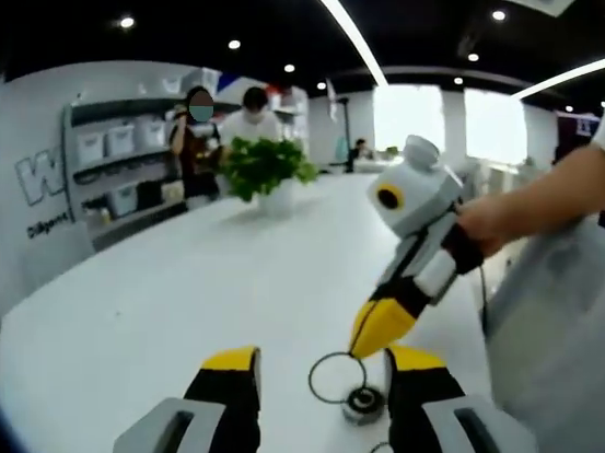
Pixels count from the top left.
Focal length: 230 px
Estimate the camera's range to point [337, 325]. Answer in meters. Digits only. 0.288
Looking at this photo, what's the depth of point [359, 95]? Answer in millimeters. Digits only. 4574
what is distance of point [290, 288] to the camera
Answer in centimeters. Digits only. 38.8
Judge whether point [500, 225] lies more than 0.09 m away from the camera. yes
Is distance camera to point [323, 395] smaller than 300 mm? yes
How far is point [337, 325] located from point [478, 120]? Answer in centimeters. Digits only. 539.5
